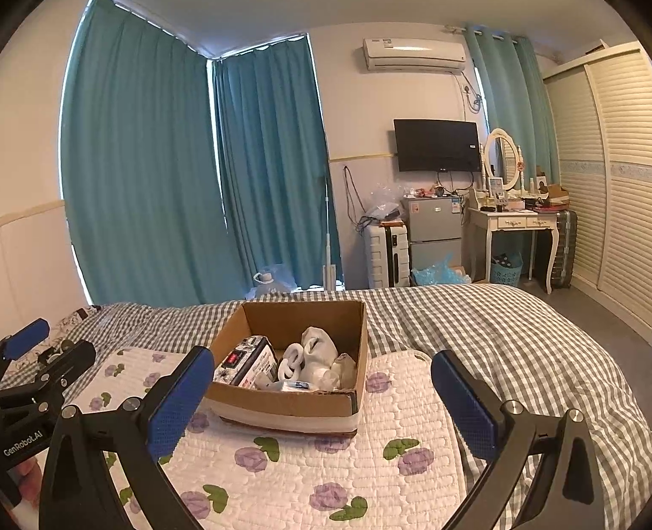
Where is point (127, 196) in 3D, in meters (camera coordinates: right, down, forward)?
(-1.052, -0.375, 1.062)

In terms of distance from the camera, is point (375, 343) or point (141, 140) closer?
point (375, 343)

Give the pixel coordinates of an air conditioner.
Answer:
[414, 54]

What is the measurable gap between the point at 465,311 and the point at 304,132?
2023mm

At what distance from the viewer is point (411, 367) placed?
0.397m

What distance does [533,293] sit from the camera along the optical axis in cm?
170.9

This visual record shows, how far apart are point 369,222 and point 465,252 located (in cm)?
84.3

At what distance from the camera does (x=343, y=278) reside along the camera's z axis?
7.571 ft

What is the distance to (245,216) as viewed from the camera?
2236 mm

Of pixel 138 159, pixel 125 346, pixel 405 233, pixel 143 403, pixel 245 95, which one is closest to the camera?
pixel 143 403

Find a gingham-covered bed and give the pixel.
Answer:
(515, 328)

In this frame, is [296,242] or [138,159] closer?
[138,159]

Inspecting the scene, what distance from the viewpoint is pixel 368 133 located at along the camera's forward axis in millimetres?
1935

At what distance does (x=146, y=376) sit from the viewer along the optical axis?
1.443 ft

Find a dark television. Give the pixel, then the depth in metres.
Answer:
(437, 146), 1.819 metres

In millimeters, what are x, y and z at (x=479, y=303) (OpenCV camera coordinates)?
(350, 84, 518)

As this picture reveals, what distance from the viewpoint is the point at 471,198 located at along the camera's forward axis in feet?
6.122

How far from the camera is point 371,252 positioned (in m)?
1.799

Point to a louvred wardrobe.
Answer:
(611, 179)

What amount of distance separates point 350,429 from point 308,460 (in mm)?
73

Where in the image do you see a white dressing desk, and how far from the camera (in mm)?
(513, 226), 1551 mm

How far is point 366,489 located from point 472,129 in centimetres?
236.4
